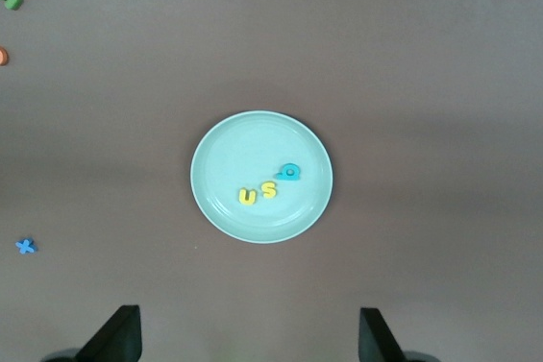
The estimated depth of the yellow letter @ column 268, row 188 from the camera is 539 millimetres.
To aim the arm at the yellow letter @ column 268, row 188, jog it 0 millimetres to the right and 5 millimetres up.
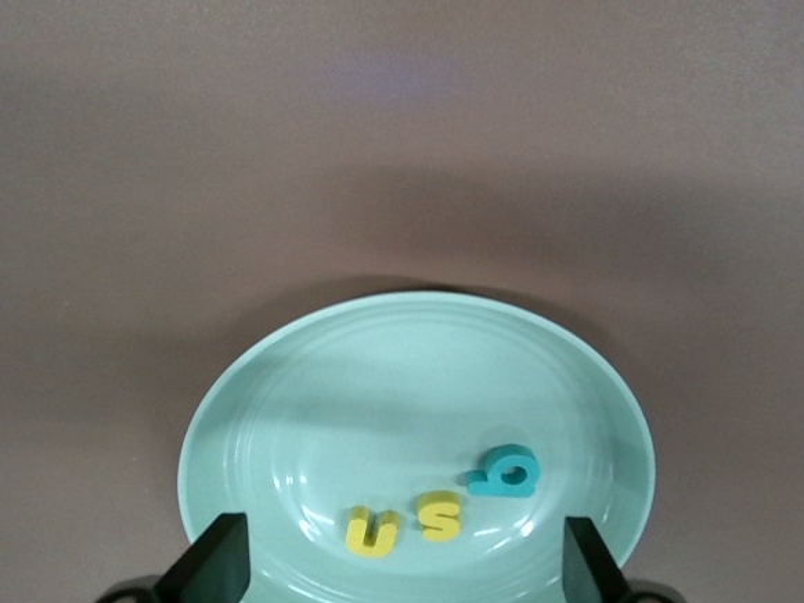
The estimated depth of the yellow letter @ column 437, row 505 from the camera is 243 millimetres.
To aim the arm at the green plate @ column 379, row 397, jog it 17 millimetres to the left and 26 millimetres up.
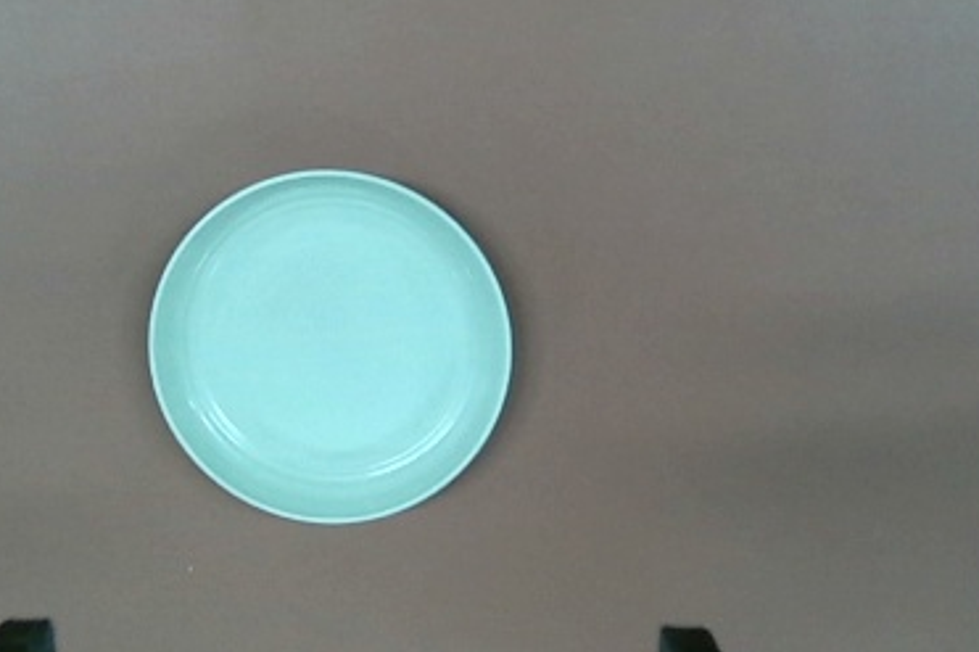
The estimated depth of the blue plate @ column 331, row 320 from the camera is 576 millimetres.
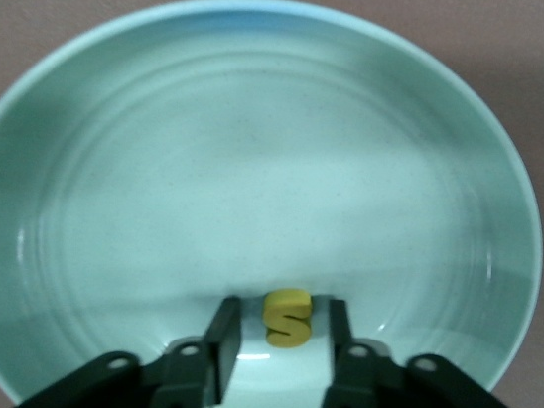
The estimated depth of the yellow letter from the camera is 150 millimetres.
